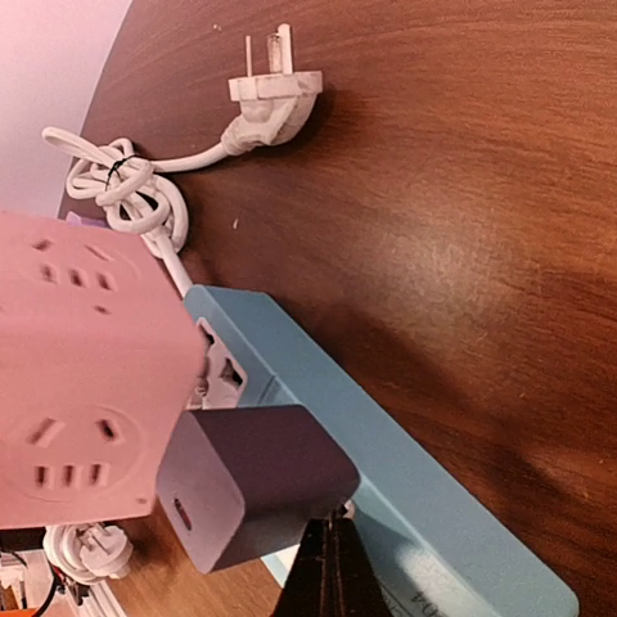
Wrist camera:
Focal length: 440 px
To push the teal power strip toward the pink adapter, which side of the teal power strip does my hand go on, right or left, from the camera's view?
right
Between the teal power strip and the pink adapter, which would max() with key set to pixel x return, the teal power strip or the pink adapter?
the teal power strip
